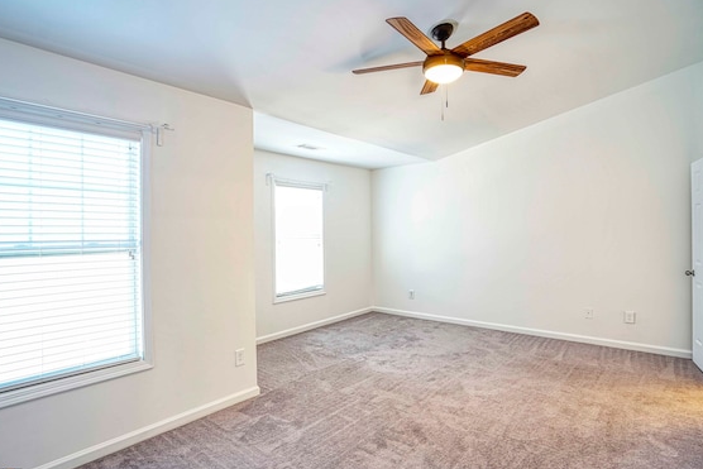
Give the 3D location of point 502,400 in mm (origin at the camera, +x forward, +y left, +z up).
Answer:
(3131, -1214, -1329)

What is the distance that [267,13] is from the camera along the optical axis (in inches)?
82.4

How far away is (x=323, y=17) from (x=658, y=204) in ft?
13.2

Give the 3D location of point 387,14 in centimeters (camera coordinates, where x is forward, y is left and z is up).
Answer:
(227, -22, 132)

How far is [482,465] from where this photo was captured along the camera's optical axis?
227 centimetres

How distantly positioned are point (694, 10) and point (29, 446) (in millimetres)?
5203

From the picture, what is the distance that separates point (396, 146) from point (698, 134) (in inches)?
121

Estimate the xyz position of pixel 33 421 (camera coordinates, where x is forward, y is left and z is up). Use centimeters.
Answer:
(215, 178, -105)

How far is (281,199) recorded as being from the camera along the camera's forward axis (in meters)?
5.19

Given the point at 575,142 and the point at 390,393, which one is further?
the point at 575,142

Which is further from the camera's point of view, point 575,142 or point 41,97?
point 575,142

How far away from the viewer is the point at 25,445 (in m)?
2.12

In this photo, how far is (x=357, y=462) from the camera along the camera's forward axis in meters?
2.32

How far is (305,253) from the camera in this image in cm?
551

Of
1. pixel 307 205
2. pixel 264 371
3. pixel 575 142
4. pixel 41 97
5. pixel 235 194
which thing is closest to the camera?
pixel 41 97

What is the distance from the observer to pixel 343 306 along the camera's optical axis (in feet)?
19.9

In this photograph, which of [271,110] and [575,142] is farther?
[575,142]

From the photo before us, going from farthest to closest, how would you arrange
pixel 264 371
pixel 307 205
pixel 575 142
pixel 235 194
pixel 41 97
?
1. pixel 307 205
2. pixel 575 142
3. pixel 264 371
4. pixel 235 194
5. pixel 41 97

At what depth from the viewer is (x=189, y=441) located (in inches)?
101

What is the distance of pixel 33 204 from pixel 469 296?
16.1 ft

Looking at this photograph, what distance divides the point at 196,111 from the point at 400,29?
1.69 meters

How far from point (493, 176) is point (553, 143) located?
807 millimetres

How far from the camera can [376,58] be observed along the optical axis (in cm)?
273
